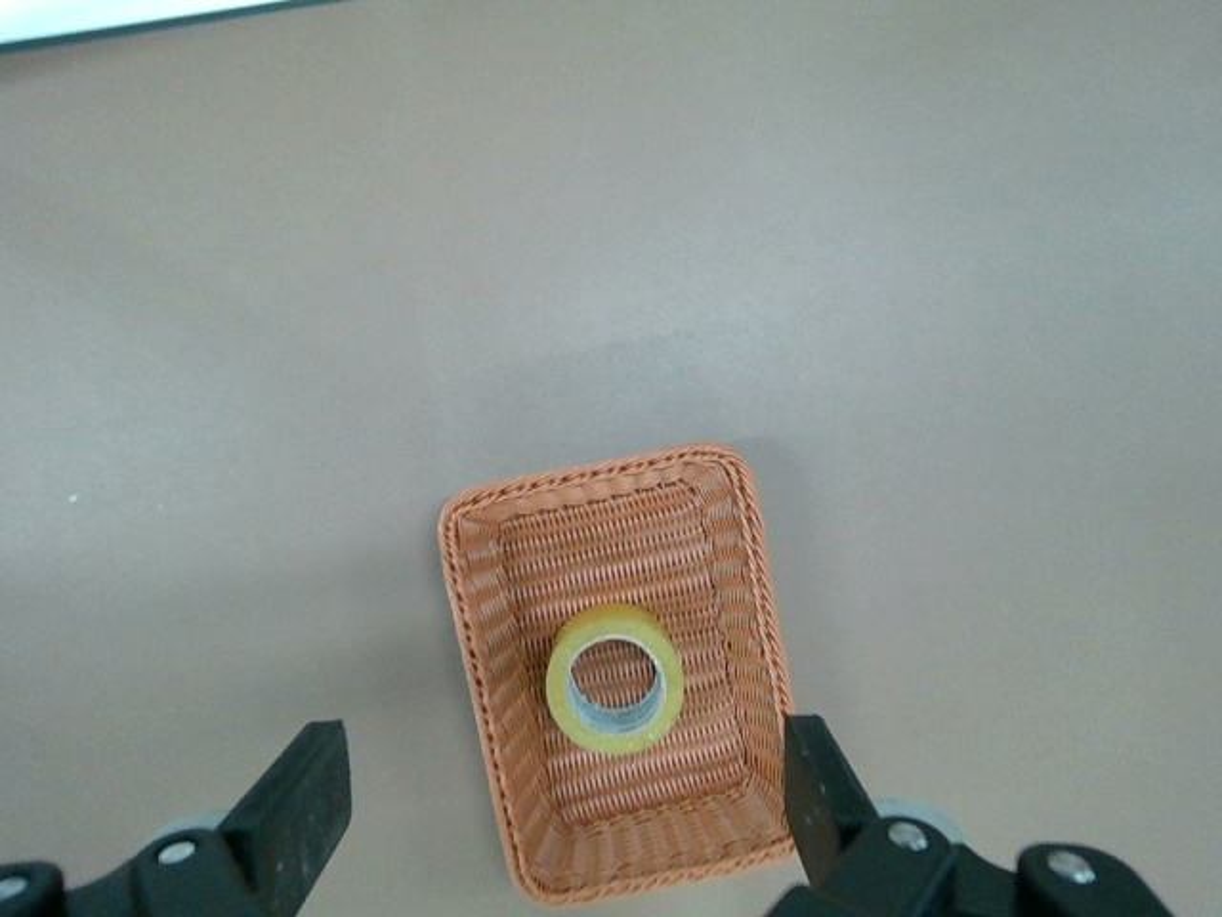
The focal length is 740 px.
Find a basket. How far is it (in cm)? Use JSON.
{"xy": [659, 530], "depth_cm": 62.2}
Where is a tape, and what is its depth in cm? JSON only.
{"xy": [613, 730], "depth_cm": 59.8}
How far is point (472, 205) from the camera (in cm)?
60.5
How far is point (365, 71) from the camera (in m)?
0.597
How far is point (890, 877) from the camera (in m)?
0.095
